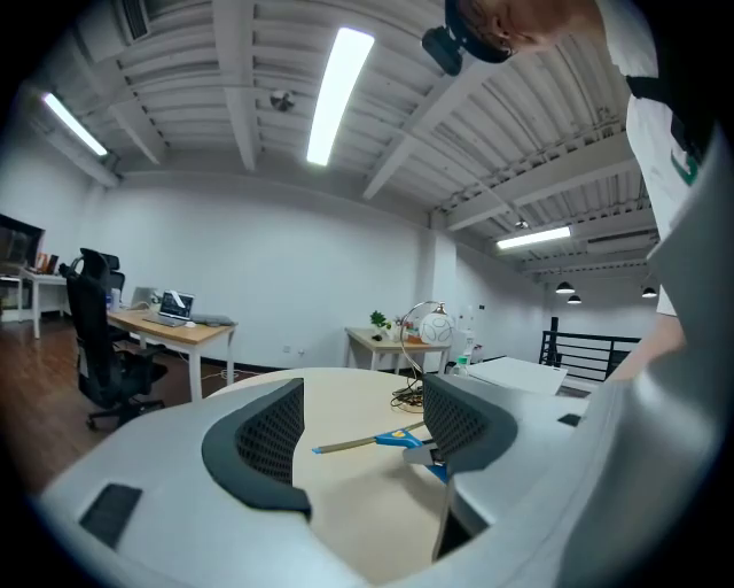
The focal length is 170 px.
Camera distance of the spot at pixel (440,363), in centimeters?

189.9

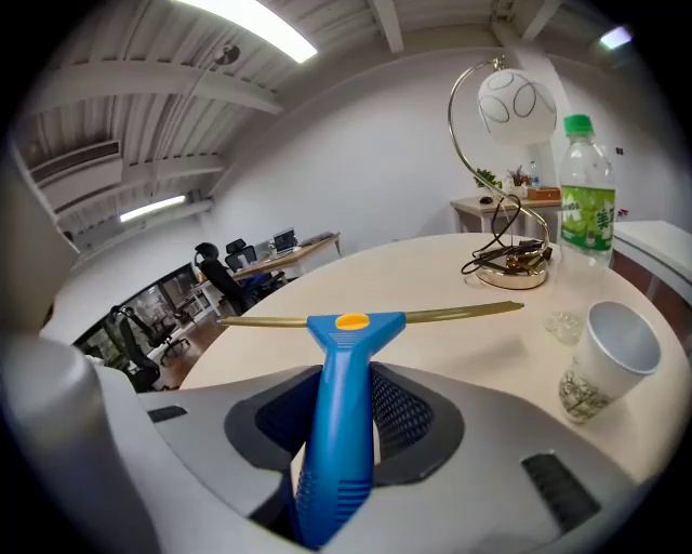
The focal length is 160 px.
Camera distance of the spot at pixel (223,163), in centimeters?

223.9

